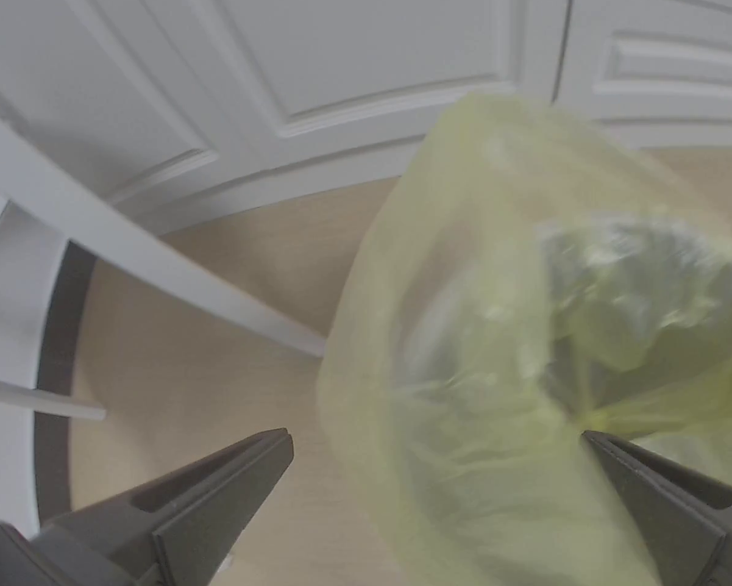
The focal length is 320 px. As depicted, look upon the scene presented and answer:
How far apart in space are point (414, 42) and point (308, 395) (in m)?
0.421

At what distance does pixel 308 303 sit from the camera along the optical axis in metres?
0.446

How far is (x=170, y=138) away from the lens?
0.375 meters

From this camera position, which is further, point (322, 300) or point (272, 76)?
point (322, 300)

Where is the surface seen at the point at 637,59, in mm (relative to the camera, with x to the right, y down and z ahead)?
(301, -278, 222)

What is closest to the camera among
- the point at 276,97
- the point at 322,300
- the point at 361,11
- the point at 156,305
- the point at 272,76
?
the point at 361,11

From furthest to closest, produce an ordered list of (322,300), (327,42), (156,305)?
1. (156,305)
2. (322,300)
3. (327,42)

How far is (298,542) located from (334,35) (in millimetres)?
566

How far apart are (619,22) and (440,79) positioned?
21.2cm

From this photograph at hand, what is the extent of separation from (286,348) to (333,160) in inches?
10.67

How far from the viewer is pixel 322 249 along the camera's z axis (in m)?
0.471

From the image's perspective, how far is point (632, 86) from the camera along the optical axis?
0.258 metres

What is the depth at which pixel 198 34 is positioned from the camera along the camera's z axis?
0.250 meters

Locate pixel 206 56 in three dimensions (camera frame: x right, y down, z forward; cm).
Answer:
(-18.0, -24.2, 27.4)

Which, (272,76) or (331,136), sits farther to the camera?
(331,136)

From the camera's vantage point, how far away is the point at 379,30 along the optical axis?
25.6cm

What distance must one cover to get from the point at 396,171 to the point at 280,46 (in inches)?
9.68

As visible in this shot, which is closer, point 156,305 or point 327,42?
point 327,42

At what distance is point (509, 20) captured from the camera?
0.741ft

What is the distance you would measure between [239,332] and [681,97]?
722mm

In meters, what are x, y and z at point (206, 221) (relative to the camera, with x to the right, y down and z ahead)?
(-0.304, -0.131, 0.576)

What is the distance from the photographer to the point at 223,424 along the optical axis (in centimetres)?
42.4

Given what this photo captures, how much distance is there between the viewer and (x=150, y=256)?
0.182m
